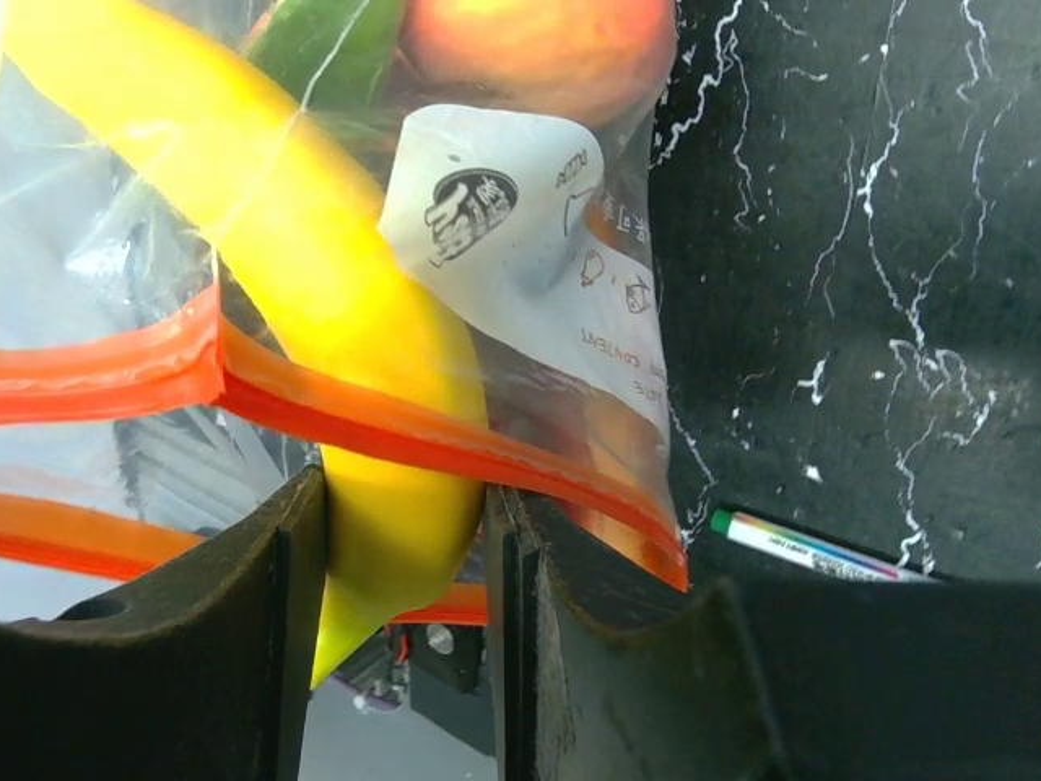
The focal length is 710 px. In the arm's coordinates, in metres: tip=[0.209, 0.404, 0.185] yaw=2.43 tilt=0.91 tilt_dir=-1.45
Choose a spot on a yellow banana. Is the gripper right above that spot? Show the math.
Yellow banana: at (220, 139)
Where the gripper would land: (719, 341)
Error right in the image ≈ -0.015 m
Error up in the image ≈ 0.068 m
Image right, in the arm's axes = (cos(yaw), sin(yaw)) = (cos(2.43), sin(2.43)) = (-0.757, 0.653)
Image up, in the arm's axes = (-sin(yaw), cos(yaw)) = (-0.653, -0.757)
Move = error right × image right + error up × image up = -0.015 × (-0.757, 0.653) + 0.068 × (-0.653, -0.757) = (-0.033, -0.061) m
New position = tip + move = (0.209, 0.404) + (-0.033, -0.061) = (0.176, 0.343) m
Distance to move = √((-0.033)² + (-0.061)²) = 0.069 m
Lined up (within 0.02 m)? 0.069 ≥ 0.02, so no
